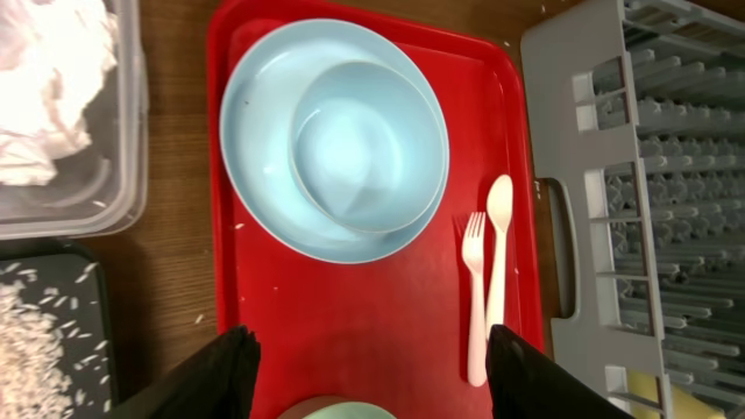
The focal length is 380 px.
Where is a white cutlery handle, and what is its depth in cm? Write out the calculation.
Pixel: (477, 338)
Edge pixels: (476, 275), (476, 385)
Size in the image = 385 − 275 = 110 px
Actual size ≈ 10.0 cm
Depth = focal length × actual size ÷ size in the image = 380 × 10.0 ÷ 110 = 34.5 cm
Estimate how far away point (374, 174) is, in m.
0.31
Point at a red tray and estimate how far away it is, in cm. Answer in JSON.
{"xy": [361, 325], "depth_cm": 30.0}
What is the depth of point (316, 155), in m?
0.29
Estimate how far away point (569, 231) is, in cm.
38.8
